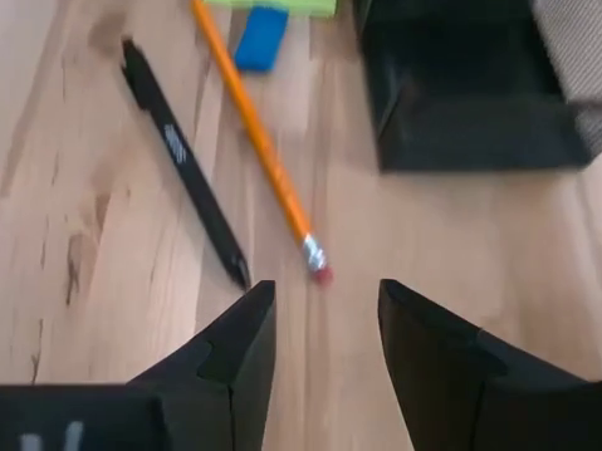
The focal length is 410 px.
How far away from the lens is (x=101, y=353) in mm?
153

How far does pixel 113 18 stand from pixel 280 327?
0.190 meters

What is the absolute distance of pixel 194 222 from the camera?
6.97 inches

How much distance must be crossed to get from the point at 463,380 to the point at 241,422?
1.40 inches

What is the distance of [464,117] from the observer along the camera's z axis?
0.157 metres

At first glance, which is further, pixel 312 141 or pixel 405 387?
pixel 312 141

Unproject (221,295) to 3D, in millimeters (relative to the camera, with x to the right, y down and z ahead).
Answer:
(-32, 29, 166)

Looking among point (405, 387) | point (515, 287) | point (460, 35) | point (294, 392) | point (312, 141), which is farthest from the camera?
point (460, 35)

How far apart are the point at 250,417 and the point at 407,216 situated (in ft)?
0.442

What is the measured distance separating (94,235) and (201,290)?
2.06 inches

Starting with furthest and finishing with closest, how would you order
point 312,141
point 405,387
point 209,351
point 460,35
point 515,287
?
point 460,35
point 312,141
point 515,287
point 405,387
point 209,351

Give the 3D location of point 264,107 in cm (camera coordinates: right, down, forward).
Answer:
(-1.8, -5.9, 20.4)

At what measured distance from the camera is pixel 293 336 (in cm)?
16.2

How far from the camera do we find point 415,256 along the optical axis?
179mm

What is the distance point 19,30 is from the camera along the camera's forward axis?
21.2 cm

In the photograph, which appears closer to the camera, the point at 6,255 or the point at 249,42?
the point at 6,255

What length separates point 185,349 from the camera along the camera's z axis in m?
0.068

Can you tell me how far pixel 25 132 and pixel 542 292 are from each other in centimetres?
24.5

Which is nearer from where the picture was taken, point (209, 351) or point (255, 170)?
point (209, 351)

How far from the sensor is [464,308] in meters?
0.172

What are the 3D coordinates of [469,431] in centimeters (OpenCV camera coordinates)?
(2.6, 3.2, 6.3)

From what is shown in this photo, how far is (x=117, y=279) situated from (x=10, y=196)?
6.4 cm

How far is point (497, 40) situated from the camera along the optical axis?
0.761 feet
